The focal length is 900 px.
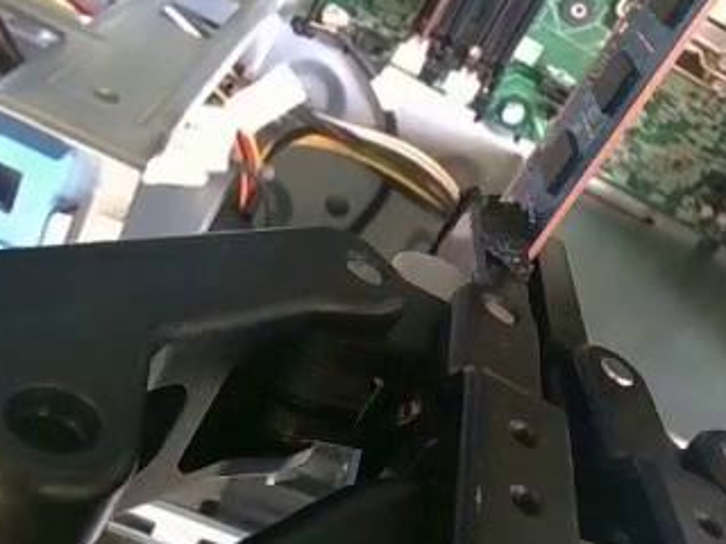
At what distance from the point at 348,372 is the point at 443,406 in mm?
17

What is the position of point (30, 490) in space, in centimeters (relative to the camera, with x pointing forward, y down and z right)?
(6.7, 1.6, -2.4)

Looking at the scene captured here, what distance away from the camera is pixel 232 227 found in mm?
301

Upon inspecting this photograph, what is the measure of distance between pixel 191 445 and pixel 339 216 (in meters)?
0.270

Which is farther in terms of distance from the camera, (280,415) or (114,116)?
(114,116)

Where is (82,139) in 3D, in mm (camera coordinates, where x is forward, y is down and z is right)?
(197, -28, -58)

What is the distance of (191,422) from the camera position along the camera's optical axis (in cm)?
9.8

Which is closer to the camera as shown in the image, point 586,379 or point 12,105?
point 586,379

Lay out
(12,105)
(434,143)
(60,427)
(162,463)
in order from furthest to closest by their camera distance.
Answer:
(434,143) > (12,105) > (162,463) > (60,427)

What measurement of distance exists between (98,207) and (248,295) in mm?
115

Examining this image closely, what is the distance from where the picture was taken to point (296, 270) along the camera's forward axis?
10.6 centimetres

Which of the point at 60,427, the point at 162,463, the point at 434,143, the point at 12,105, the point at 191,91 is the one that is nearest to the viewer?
the point at 60,427

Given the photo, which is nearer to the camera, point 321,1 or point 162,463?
point 162,463

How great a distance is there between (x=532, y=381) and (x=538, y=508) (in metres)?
0.029

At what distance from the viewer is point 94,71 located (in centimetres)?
22.4

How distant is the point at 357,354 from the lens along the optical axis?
0.110 m

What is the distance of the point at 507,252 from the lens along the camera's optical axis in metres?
0.142

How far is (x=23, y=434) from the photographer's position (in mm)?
72

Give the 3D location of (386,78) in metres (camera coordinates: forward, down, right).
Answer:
(0.331, -0.071, 0.009)

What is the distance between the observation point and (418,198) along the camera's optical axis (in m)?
0.346

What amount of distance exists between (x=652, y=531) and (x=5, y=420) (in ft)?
0.194

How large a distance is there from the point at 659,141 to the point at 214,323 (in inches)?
10.79

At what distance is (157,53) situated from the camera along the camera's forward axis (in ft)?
0.820
